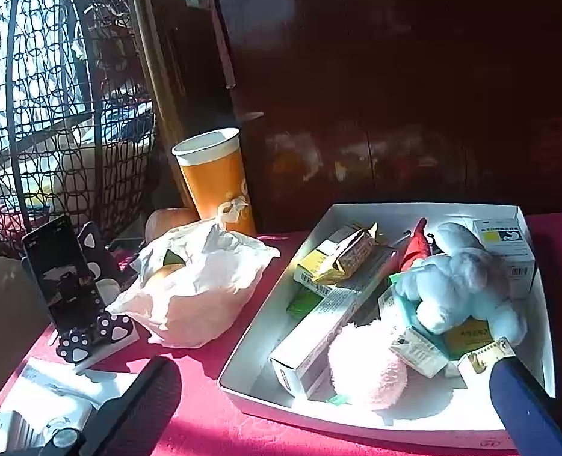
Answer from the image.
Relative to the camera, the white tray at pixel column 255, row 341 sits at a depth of 32.3cm.
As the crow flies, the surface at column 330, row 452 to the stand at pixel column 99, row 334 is 28.8cm.
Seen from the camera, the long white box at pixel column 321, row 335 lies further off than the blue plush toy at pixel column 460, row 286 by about 4.6cm.
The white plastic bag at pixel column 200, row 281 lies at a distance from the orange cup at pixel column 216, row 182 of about 13.9cm.
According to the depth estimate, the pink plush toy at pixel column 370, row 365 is 25.0cm from the camera.
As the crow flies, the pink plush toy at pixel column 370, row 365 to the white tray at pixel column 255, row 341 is 11.4cm.
